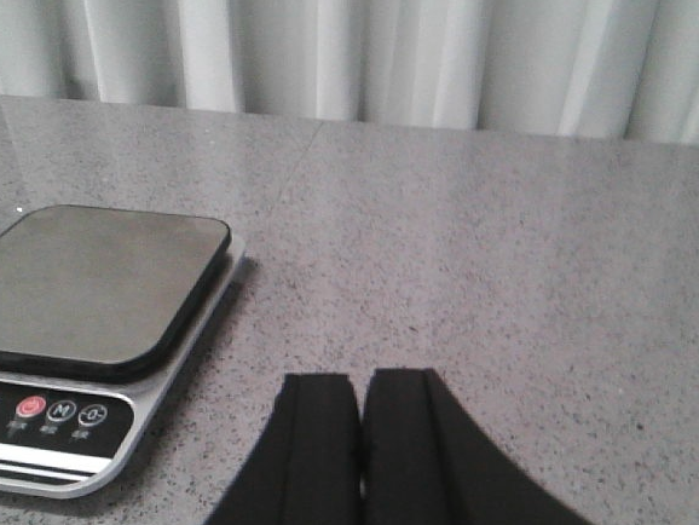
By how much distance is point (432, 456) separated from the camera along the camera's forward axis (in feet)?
0.29

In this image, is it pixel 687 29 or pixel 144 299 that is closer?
pixel 144 299

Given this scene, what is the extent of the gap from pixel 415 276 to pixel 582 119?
13.72 inches

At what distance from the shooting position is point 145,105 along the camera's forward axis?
27.12 inches

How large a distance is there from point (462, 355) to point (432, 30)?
0.41m

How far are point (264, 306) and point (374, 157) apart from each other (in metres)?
0.26

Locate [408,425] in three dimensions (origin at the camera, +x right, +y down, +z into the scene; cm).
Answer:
(0.9, 2.6, 9.4)

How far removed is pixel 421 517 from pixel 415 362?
0.26 meters

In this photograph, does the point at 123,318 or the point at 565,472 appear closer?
the point at 565,472

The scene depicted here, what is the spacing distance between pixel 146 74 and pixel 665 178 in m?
0.56

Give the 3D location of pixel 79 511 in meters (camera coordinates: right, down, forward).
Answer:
(-0.113, 0.104, 0.252)

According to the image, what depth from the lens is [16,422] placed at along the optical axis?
0.865 feet

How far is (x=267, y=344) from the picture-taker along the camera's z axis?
0.34 m

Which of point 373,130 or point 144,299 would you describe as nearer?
point 144,299

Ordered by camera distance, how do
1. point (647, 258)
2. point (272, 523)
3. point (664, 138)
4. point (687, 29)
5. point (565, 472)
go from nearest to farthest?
point (272, 523), point (565, 472), point (647, 258), point (687, 29), point (664, 138)

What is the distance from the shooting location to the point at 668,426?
29.9cm

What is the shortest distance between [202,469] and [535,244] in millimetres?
289

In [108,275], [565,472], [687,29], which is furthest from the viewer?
[687,29]

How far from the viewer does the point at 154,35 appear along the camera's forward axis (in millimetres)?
685

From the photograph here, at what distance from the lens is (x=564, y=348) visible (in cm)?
34.7

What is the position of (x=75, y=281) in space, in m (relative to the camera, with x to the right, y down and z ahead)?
(-0.151, 0.010, 0.329)

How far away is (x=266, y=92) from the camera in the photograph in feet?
2.28

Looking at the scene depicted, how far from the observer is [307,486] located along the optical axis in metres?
0.08
